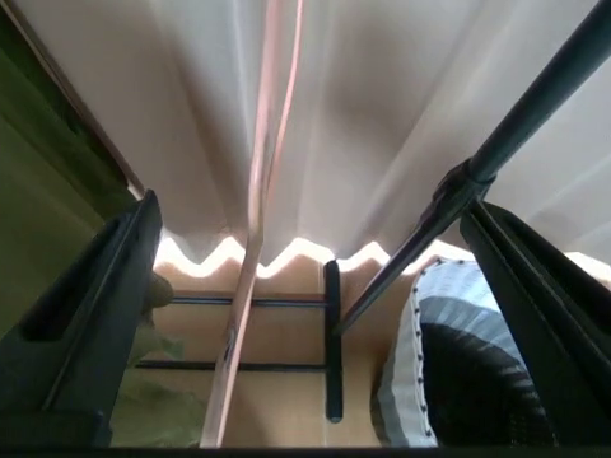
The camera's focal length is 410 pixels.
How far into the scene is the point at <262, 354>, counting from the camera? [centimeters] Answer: 95 centimeters
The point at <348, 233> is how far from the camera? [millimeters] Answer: 1014 millimeters
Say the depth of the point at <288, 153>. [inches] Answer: 27 inches
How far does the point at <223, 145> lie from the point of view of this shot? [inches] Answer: 26 inches
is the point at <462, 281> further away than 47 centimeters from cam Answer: Yes
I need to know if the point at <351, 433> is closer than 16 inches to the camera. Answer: No
